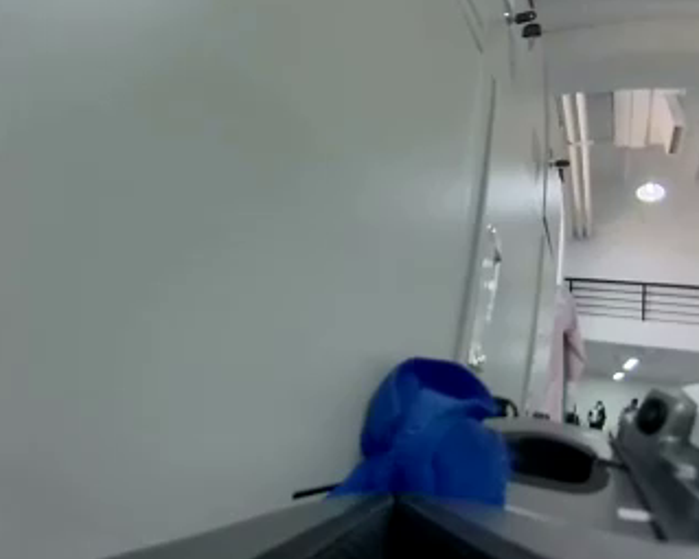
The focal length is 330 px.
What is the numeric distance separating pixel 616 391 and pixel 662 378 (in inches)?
41.25

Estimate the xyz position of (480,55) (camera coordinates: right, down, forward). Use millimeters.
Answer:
(117, -215, 274)

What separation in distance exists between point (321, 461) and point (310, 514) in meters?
0.040

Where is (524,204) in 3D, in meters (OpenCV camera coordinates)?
(0.228, -0.104, 0.402)

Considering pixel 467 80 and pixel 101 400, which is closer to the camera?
pixel 101 400

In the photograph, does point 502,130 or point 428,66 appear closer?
point 428,66

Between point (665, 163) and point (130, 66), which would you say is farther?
point (665, 163)

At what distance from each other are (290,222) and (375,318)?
0.202ft

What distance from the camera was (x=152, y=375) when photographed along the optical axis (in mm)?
77

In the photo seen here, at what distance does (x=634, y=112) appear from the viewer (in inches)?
144.18

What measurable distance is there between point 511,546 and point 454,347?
0.172m

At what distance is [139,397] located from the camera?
0.073 metres

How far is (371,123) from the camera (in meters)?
0.147

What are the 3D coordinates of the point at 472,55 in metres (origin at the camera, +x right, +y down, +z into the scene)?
(0.101, -0.199, 0.255)

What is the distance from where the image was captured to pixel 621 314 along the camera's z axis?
5.020 metres

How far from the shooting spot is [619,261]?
16.729 ft

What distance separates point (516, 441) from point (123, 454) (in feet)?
0.536

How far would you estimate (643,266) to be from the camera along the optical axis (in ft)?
15.662

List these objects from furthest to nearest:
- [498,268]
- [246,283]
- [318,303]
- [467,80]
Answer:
[498,268]
[467,80]
[318,303]
[246,283]

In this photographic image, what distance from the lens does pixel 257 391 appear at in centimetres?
10.1

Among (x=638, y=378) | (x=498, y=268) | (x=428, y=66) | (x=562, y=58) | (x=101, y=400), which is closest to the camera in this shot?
(x=101, y=400)

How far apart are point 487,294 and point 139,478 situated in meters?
0.271

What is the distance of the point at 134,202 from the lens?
0.075m
